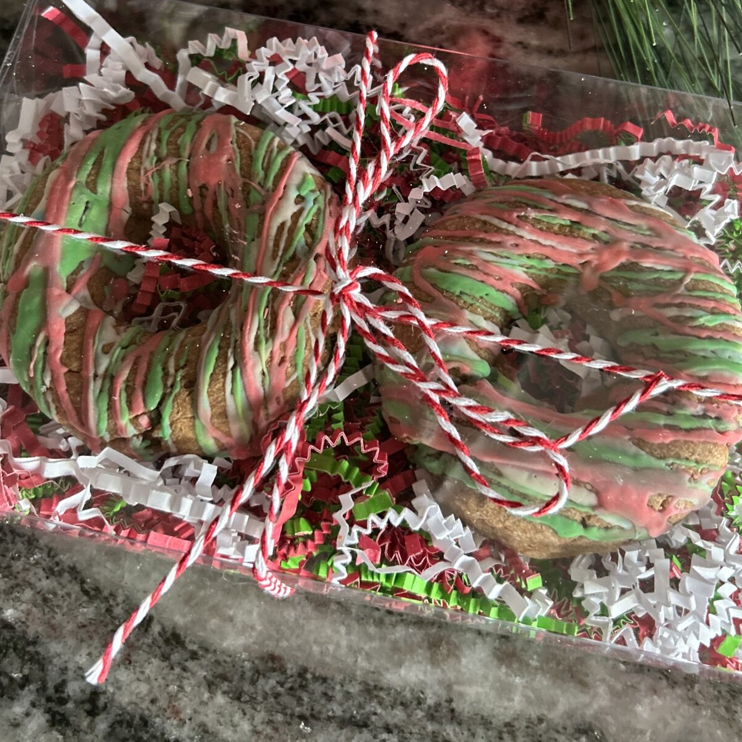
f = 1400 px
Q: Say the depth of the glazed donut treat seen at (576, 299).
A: 30.0cm
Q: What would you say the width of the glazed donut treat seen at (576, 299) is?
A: 7.8cm
